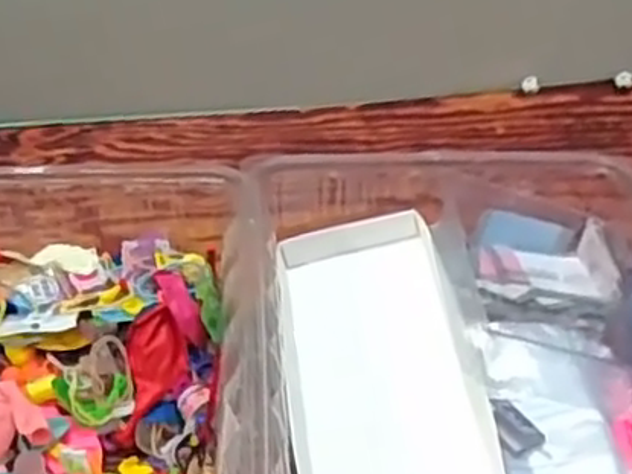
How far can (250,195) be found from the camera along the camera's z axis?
32.99 inches

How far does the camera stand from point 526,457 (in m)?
0.733

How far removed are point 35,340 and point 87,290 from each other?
0.065 m

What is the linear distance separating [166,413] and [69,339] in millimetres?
109

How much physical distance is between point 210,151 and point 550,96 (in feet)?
1.512

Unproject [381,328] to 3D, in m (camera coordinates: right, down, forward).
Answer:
(0.055, 0.080, 0.861)

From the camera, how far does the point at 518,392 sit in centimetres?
78.0

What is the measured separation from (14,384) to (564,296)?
1.560 ft

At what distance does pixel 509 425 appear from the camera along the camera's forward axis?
74.8cm

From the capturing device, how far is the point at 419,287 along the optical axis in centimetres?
89.4

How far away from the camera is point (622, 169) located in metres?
0.913

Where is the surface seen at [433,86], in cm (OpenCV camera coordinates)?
(15.3, -20.2, 140.3)

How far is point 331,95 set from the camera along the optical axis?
1377 millimetres

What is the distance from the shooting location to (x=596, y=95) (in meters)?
1.360

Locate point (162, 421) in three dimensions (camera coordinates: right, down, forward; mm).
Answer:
(-120, 144, 745)

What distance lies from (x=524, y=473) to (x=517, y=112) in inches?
26.66

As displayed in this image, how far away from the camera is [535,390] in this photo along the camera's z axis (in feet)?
2.562
